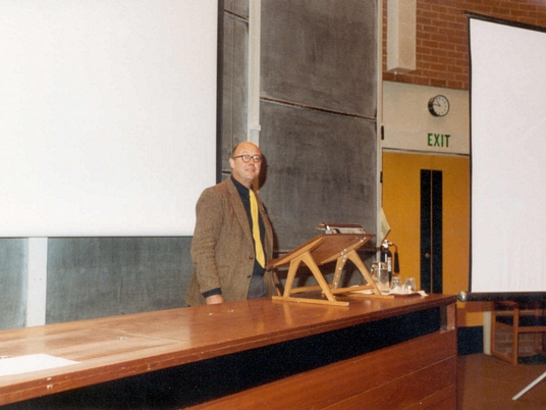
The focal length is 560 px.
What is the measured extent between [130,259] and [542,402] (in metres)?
3.10

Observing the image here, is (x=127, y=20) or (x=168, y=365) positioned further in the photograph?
(x=127, y=20)

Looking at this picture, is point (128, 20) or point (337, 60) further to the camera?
point (337, 60)

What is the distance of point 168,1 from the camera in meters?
3.16

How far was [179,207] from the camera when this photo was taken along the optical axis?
3.19 metres

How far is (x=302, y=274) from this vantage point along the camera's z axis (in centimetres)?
396

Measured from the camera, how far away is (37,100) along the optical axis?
2598 mm

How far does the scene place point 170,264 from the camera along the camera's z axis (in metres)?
3.18

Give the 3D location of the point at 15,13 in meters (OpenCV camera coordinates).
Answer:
(-1.16, -0.86, 2.51)

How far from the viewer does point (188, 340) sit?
1.47 m

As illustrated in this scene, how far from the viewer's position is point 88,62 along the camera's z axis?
278 cm

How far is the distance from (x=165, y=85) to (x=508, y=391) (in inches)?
134

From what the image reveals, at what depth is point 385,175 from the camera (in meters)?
5.72

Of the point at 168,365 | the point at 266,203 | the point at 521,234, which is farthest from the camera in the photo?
the point at 266,203

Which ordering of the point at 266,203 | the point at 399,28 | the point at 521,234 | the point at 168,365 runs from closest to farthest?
the point at 168,365 → the point at 521,234 → the point at 266,203 → the point at 399,28

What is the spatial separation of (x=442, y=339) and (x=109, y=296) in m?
1.66

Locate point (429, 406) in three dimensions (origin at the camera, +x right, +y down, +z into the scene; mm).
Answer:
(671, 864, 2423)

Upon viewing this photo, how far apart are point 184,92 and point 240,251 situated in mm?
1034

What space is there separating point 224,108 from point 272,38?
0.64 m

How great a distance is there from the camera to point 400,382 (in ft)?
7.42

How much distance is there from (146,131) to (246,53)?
39.1 inches

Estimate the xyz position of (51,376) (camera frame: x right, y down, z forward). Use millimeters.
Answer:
(-421, 326, 1062)
